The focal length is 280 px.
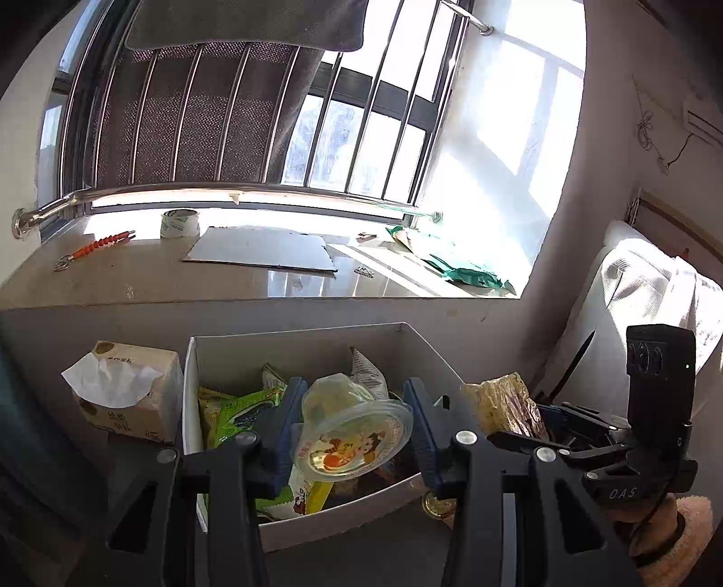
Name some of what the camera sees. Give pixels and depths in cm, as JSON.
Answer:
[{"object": "jelly cup", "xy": [353, 428], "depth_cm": 9.7}, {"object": "white cardboard box", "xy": [294, 356], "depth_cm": 33.2}, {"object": "tissue pack", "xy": [131, 393], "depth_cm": 21.0}, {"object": "green snack packet", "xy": [239, 411], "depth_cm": 25.6}]

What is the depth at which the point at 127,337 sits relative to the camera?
287 millimetres

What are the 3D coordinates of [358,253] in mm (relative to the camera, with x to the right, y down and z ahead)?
(5, -138, 628)

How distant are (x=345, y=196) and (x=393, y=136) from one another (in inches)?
10.17

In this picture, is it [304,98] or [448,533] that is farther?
[304,98]

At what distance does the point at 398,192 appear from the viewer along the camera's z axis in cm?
90.9

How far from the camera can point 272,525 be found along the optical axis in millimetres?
128

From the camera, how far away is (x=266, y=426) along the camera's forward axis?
0.275 ft

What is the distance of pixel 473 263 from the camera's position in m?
0.698

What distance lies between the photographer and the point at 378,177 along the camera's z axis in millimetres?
798

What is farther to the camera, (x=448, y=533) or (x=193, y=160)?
(x=193, y=160)

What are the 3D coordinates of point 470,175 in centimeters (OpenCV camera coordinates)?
(37.7, -45.5, 78.2)

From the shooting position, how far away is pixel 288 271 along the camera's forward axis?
18.11 inches

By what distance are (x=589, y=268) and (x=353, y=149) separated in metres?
0.792

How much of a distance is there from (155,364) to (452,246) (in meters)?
0.841

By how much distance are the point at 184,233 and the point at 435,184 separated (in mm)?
853

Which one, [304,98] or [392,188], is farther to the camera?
[392,188]

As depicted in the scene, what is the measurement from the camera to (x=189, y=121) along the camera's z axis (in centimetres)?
48.3
